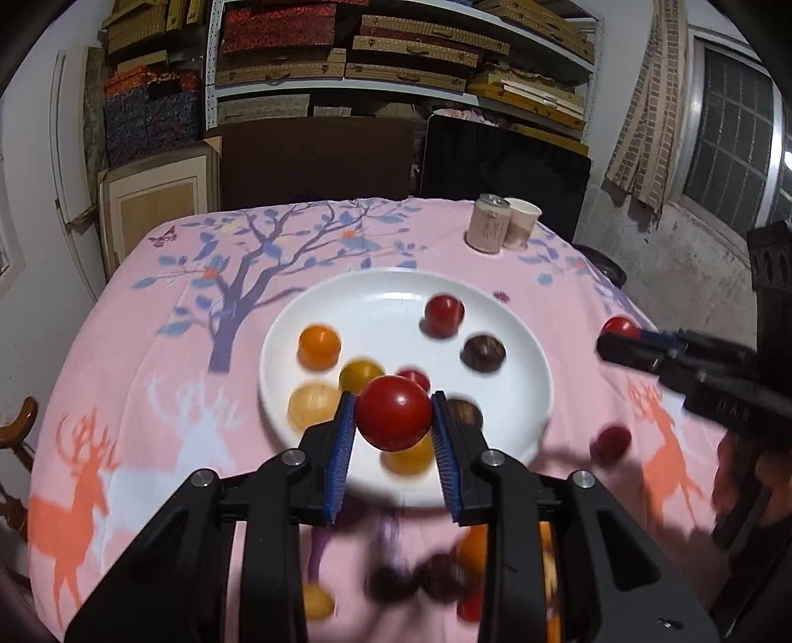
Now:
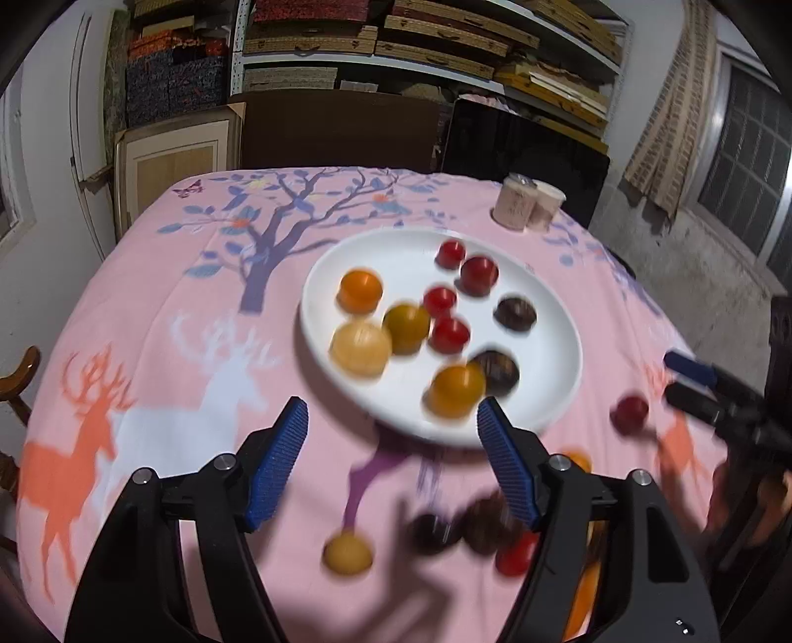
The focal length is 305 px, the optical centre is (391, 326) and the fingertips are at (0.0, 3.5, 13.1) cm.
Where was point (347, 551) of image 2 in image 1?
[310, 600]
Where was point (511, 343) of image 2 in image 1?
[477, 387]
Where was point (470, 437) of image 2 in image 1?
[429, 492]
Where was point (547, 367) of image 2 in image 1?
[517, 408]
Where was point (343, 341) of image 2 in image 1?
[298, 404]
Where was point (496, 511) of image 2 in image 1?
[448, 567]
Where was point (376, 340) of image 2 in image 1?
[328, 402]
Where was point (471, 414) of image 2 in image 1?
[430, 468]
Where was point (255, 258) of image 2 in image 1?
[223, 313]
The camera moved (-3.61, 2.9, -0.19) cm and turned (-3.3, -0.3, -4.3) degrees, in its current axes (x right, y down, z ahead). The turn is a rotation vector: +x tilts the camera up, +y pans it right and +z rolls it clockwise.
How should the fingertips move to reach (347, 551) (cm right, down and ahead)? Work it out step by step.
Match in image 1: (310, 600)
Lens distortion: too large to triangulate
Estimated depth ≈ 12.5 cm
Right of the camera ≈ -2.3 cm
Down from the camera ≈ 11.7 cm
From the fingertips = (right, down, depth) - fingertips = (-2.3, 11.7, 12.5) - (0.0, 3.5, 13.1) = (-2.3, 8.2, -0.6) cm
Would closing now pinch that exact spot? no
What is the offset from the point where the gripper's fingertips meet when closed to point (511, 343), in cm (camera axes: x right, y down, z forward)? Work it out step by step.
Match in image 1: (477, 387)
Lens distortion: too large to triangulate
Estimated depth ≈ 27.6 cm
Right of the camera ≈ 11.5 cm
Down from the camera ≈ 1.7 cm
From the fingertips = (right, down, depth) - fingertips = (11.5, 1.7, 27.6) - (0.0, 3.5, 13.1) = (11.5, -1.8, 14.5) cm
Would closing now pinch that exact spot? no
